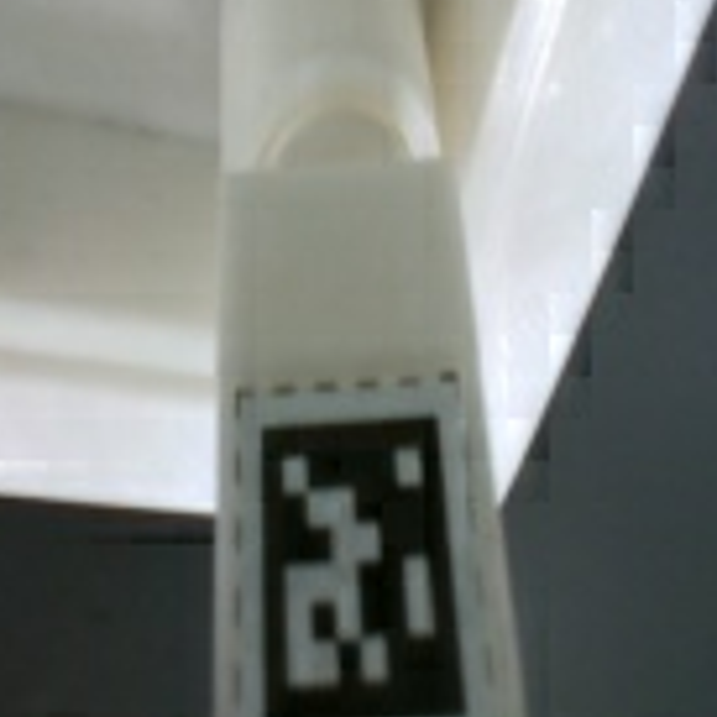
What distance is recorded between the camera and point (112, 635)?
23.1 cm

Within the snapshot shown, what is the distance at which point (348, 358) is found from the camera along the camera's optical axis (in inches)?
3.19

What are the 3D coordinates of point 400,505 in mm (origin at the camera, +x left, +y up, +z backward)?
(-4, -8, -77)

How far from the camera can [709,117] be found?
0.546ft

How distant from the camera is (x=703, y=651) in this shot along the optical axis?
26.8 centimetres

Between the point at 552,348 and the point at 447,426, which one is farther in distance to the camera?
the point at 552,348

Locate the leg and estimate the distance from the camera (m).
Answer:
(342,290), 0.083 m

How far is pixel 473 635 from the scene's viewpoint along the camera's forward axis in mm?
74

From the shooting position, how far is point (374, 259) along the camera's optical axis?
85 millimetres

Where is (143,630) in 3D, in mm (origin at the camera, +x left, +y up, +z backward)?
(61, -44, -232)

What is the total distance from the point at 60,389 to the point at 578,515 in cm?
14.2

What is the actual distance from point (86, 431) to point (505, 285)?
0.073 m

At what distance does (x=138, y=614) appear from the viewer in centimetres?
22.7

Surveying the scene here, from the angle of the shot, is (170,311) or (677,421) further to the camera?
(677,421)

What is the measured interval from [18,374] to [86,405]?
0.011 metres

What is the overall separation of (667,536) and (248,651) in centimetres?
18.8

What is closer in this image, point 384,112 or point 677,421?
point 384,112

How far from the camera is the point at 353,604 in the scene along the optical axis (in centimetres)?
7.4
